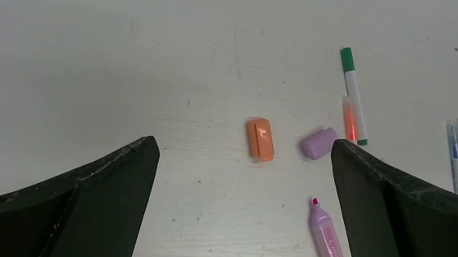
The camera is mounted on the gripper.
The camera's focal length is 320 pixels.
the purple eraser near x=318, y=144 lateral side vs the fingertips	right
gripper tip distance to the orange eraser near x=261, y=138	18.7cm
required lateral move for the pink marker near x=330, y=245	right
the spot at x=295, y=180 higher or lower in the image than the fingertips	lower
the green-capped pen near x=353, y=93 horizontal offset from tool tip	right by 12.6cm
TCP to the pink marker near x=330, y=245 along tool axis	2.3cm
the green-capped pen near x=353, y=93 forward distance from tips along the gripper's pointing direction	18.4cm
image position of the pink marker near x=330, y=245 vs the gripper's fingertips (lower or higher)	lower
